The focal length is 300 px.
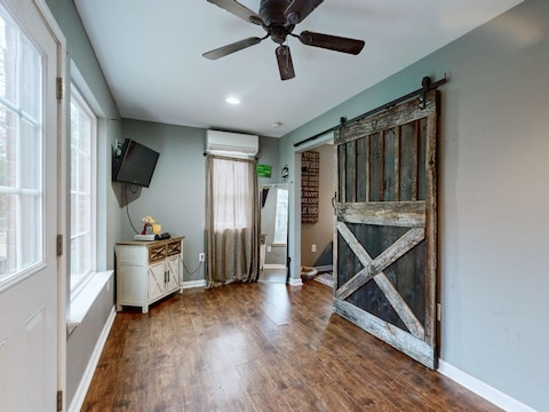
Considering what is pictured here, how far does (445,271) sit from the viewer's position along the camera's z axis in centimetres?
219

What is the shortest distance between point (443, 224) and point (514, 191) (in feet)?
1.76

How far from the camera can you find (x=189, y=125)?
4.54 m

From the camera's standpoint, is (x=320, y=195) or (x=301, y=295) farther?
(x=320, y=195)

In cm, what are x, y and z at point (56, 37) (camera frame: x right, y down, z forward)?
(-108, -85, 155)

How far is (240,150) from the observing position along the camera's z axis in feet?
15.6

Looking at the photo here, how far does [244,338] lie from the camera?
2.83m

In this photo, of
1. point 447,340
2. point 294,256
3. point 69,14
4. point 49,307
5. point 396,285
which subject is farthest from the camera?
point 294,256

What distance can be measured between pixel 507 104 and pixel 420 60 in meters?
0.85

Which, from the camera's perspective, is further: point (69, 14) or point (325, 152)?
point (325, 152)

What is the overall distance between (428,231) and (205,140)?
3513 mm

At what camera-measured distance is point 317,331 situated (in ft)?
9.73

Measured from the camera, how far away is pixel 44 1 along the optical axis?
4.45ft

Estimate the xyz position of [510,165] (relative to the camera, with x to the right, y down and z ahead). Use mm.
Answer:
(1512, -260, 1796)

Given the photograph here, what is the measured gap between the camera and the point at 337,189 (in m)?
3.44

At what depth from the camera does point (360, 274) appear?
119 inches

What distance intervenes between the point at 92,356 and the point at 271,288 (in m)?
2.51

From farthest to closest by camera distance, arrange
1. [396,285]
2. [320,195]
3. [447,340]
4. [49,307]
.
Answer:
[320,195]
[396,285]
[447,340]
[49,307]

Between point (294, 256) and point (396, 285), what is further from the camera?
point (294, 256)

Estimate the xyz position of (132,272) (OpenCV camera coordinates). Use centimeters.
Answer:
(-164, 78, 355)

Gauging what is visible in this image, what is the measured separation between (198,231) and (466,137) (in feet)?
12.4

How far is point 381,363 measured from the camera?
235cm

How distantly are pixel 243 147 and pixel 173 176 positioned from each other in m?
1.15
